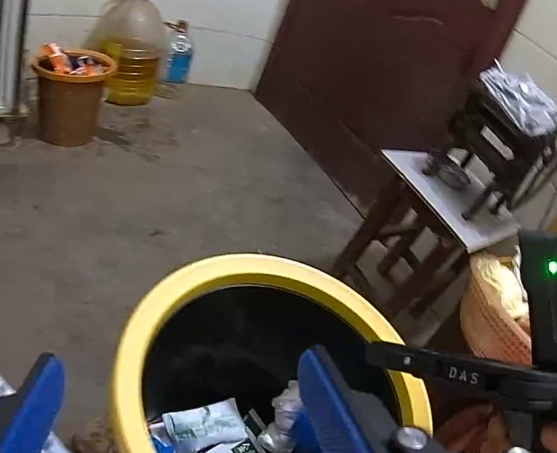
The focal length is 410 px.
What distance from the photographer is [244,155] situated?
1.56 metres

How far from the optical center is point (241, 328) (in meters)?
0.41

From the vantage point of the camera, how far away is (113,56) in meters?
1.40

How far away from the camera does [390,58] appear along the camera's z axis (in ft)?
4.58

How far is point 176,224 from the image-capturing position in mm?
1110

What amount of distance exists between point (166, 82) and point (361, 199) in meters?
1.01

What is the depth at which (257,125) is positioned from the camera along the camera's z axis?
1818 mm

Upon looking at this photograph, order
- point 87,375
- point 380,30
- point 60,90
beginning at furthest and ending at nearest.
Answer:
point 380,30 > point 60,90 > point 87,375

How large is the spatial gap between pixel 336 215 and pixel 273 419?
1113 millimetres

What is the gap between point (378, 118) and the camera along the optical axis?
1.49 m

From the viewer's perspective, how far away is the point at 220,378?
0.46 m

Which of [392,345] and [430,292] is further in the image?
[430,292]

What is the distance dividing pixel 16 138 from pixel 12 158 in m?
0.12

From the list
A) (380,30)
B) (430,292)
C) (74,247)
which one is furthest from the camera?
(380,30)

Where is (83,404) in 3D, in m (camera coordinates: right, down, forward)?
(-0.345, 0.327, 0.632)

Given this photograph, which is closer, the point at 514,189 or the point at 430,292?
the point at 514,189

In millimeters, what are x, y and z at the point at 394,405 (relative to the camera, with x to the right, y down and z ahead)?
(117, 163, 349)

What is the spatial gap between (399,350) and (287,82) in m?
1.77

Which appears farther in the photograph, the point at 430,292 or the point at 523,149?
the point at 430,292

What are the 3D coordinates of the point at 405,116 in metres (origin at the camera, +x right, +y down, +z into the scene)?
(0.468, -0.390, 1.386)

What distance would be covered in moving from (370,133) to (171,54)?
875 millimetres

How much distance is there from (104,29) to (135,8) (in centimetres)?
15.9

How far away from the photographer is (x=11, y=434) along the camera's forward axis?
6.4 cm
